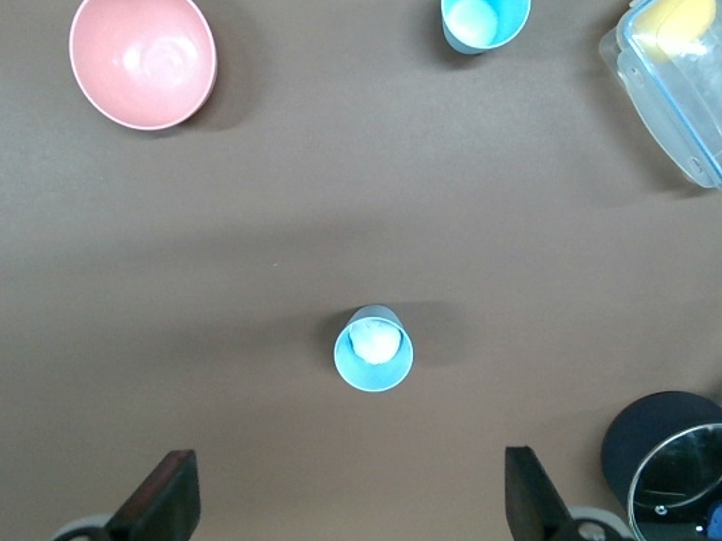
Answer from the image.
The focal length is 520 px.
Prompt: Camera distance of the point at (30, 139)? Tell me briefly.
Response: 22.5 inches or so.

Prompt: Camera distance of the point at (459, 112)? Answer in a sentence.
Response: It's roughly 21.3 inches from the lens.

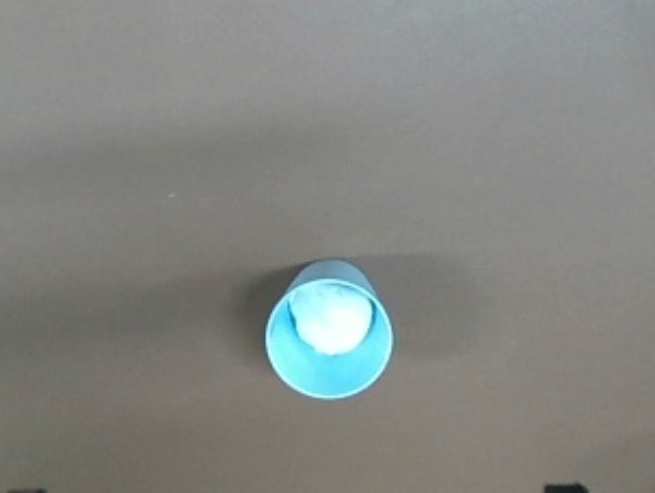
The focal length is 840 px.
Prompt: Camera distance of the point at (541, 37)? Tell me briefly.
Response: 21.5 inches or so.

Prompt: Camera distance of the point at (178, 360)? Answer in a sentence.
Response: It's roughly 24.1 inches from the lens.

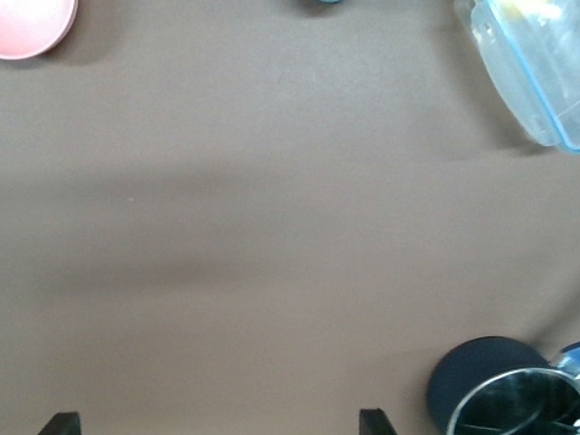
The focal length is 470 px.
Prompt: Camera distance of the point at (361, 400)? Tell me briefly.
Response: 24.0 inches or so.

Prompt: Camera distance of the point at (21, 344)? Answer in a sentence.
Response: It's roughly 22.2 inches from the lens.

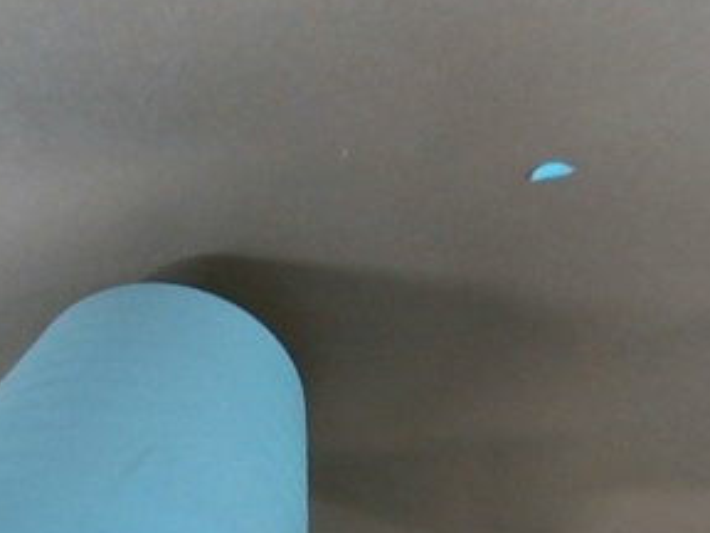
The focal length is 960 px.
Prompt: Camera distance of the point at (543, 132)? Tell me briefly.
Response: 6.9 inches or so.

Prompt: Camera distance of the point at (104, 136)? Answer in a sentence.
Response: It's roughly 7.3 inches from the lens.

